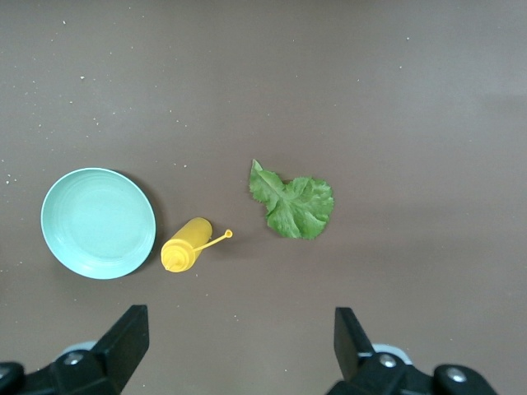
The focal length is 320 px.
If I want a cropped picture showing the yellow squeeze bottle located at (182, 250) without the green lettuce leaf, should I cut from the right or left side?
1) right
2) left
1)

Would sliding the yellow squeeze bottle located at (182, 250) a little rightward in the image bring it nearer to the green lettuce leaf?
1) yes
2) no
1)

